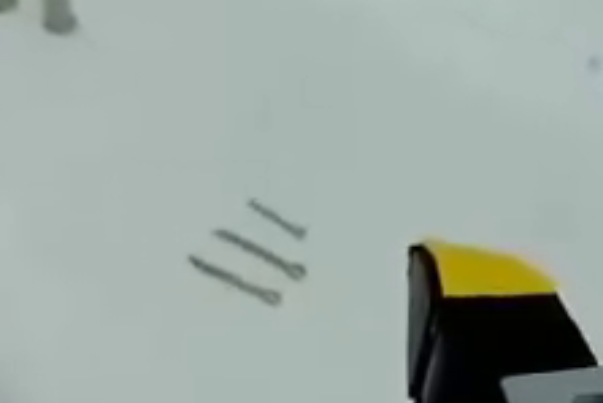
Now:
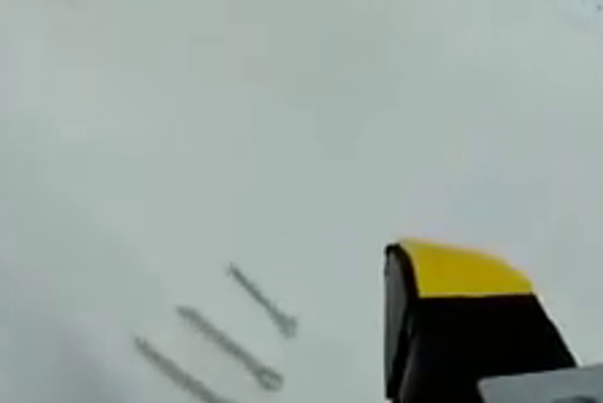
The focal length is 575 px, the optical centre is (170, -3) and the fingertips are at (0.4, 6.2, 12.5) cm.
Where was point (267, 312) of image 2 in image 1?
[283, 228]
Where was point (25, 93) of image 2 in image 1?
[61, 109]
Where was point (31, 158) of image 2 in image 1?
[75, 153]
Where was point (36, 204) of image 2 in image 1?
[87, 184]
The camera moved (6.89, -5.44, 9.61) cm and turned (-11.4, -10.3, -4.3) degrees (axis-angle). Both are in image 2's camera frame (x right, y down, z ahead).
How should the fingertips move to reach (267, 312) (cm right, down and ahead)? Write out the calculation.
In image 1: (283, 228)
Lens distortion: too large to triangulate
Estimated depth ≈ 20.6 cm
Right of the camera ≈ 3.9 cm
Down from the camera ≈ 12.8 cm
Offset = (right, down, depth) − fingertips = (3.9, 12.8, 20.6) − (0.4, 6.2, 12.5) = (3.5, 6.6, 8.1) cm
Would the fingertips close on that exact spot? no
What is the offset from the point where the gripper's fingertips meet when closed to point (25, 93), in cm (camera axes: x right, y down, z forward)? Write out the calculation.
In image 1: (61, 109)
Lens distortion: small
Corrected for the turn = (61, 109) rotated by (11.4, 10.3, 4.3) degrees = (163, -12)
Shift in x = 163 − 25 = 138 px
Pixels from centre = 163 − 170 = -7 px
Depth = (focal length × move right − pixels from centre × move ahead) ÷ shift = (575 × 6.89 − (-7) × 9.61) ÷ 138 = (3961.75 − (-67.27)) ÷ 138 = 4029.02 ÷ 138 = 29.2 cm
Right of the camera ≈ -7.6 cm
Down from the camera ≈ 5.0 cm
Offset = (right, down, depth) − fingertips = (-7.6, 5.0, 29.2) − (0.4, 6.2, 12.5) = (-8.0, -1.2, 16.7) cm
Would the fingertips close on that exact spot? no
